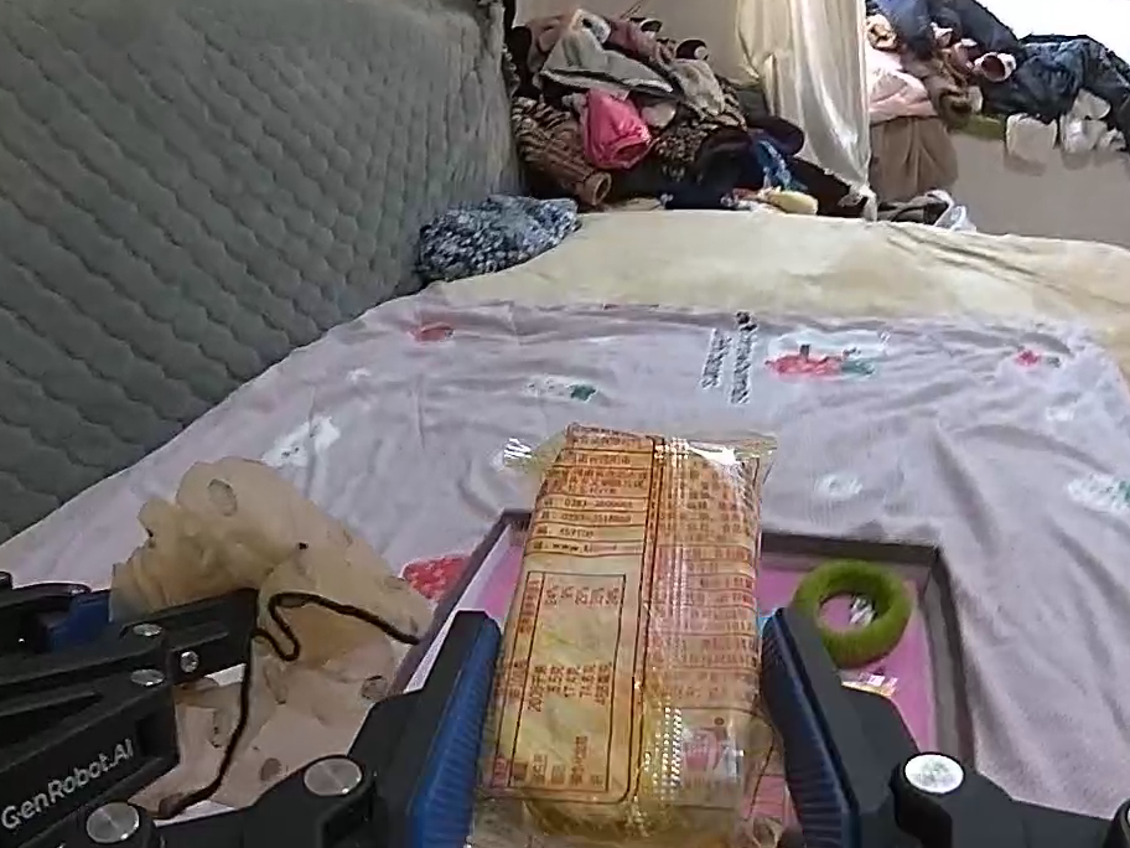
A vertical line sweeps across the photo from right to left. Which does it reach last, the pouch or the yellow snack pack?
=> the pouch
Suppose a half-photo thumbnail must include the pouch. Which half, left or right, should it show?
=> left
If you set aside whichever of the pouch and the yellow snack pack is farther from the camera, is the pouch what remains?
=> no
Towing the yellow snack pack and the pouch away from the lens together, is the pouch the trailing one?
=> no
